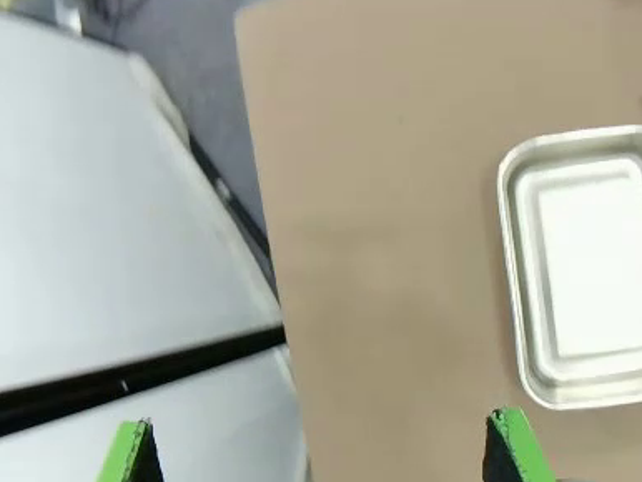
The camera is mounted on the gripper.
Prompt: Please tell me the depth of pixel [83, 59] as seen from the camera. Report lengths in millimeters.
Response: Pixel [83, 59] sits about 1327 mm away.

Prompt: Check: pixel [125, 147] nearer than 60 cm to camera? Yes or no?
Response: No.

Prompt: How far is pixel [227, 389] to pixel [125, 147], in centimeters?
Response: The distance is about 58.2 cm.

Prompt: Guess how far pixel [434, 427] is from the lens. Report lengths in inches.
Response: It's about 17.9 in away.

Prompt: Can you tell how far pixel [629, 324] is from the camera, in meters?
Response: Somewhere near 0.408 m.

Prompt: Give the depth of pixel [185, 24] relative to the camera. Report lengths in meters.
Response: I'd estimate 1.542 m.

